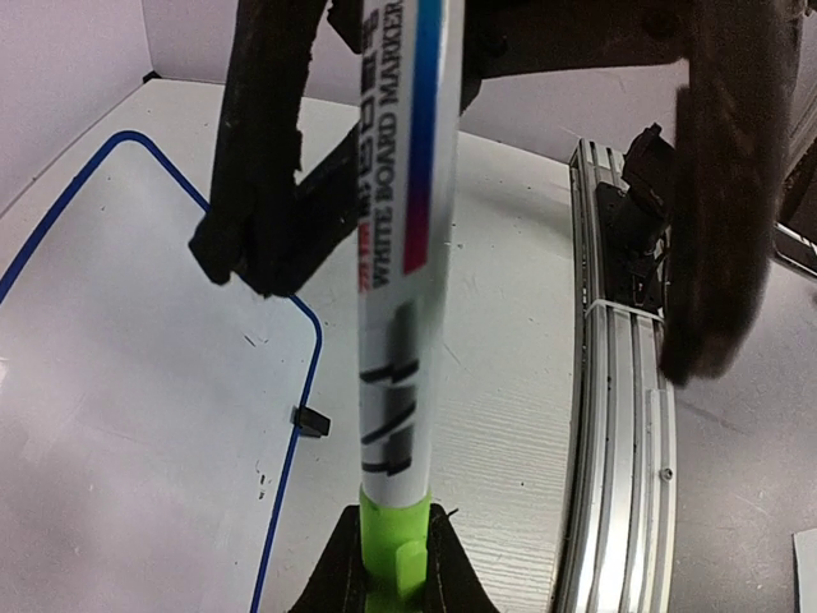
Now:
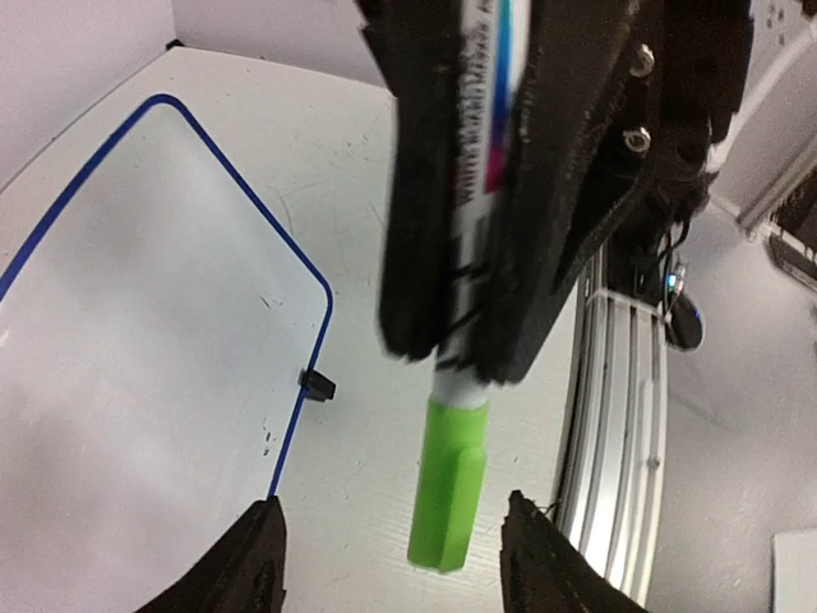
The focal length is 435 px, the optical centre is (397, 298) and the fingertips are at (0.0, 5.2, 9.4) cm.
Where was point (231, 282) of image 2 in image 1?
[213, 320]
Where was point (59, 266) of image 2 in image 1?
[36, 311]
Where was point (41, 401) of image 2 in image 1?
[40, 439]
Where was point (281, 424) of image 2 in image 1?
[275, 466]
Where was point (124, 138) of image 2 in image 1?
[88, 180]
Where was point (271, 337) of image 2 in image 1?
[259, 375]
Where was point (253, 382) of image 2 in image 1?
[243, 424]
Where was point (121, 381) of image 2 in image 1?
[116, 420]
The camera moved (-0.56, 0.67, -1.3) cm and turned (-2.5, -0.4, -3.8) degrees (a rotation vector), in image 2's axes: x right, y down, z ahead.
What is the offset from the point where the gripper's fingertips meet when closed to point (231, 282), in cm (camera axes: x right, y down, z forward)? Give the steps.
Match in image 1: (213, 320)
Lens distortion: too large to triangulate
Depth ≈ 25.0 cm
Right of the camera ≈ -10.0 cm
Down from the camera ≈ -1.0 cm
Offset = (right, down, depth) − fingertips = (-10.0, -1.0, 25.0) − (0.0, 5.2, 9.4) = (-10.0, -6.2, 15.6) cm
If I closed now, would that point be between the fingertips? no
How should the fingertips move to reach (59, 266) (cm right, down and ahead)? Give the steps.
Match in image 1: (36, 311)
Lens distortion: too large to triangulate
Depth ≈ 15.1 cm
Right of the camera ≈ -14.9 cm
Down from the camera ≈ -1.4 cm
Offset = (right, down, depth) − fingertips = (-14.9, -1.4, 15.1) − (0.0, 5.2, 9.4) = (-14.9, -6.6, 5.7) cm
If I closed now, would that point be between the fingertips? no
